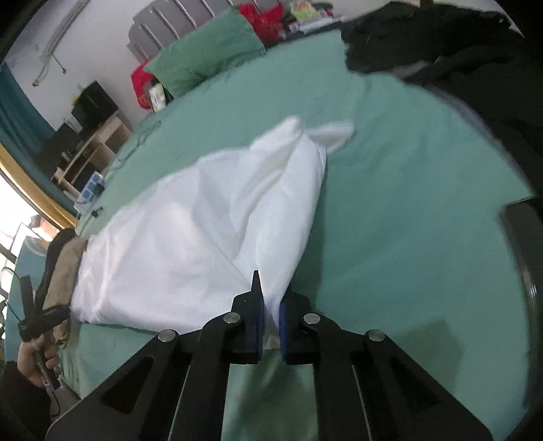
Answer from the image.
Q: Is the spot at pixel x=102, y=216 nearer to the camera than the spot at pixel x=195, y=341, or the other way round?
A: the spot at pixel x=195, y=341
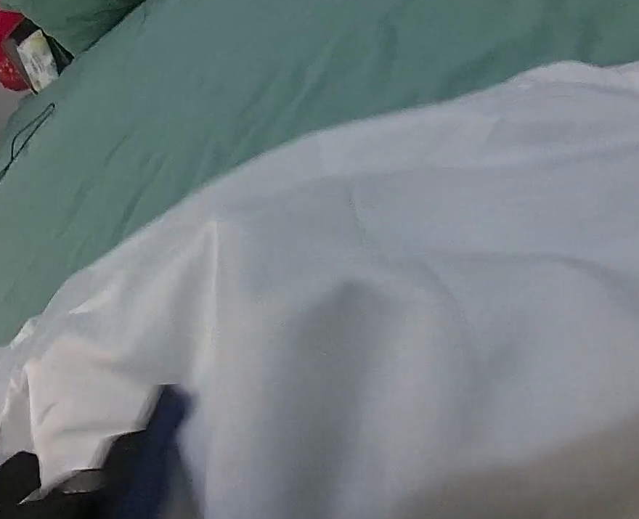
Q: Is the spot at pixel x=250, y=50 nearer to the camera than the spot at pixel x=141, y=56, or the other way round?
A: the spot at pixel x=250, y=50
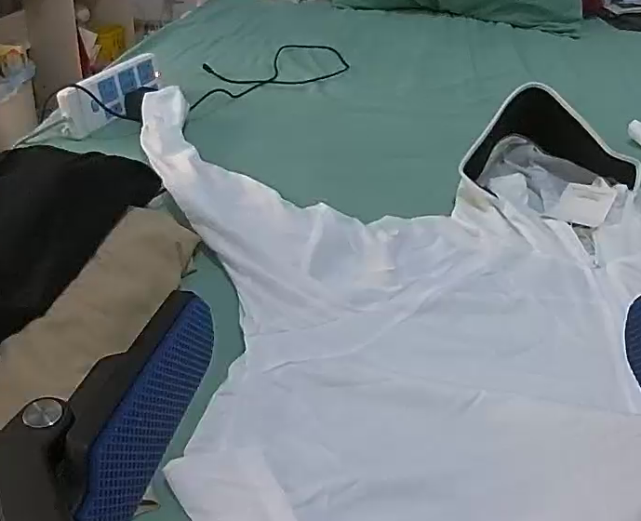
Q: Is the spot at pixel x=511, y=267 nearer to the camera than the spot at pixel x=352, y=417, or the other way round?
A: the spot at pixel x=352, y=417
